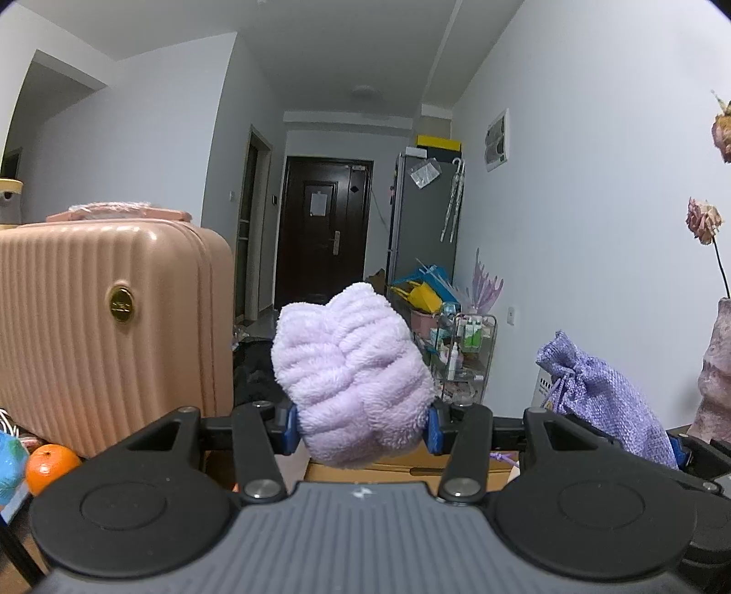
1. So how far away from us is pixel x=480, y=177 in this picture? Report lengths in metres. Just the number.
2.19
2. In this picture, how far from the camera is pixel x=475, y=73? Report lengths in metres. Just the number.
2.25
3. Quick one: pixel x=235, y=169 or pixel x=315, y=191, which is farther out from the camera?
pixel x=315, y=191
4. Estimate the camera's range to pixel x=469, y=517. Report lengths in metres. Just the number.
0.05
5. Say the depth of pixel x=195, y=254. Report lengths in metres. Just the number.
0.24
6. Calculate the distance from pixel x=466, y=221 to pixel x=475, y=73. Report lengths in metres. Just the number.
1.31
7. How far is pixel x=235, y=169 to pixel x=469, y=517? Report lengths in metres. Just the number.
3.21
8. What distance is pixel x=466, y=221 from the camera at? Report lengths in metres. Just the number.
2.51
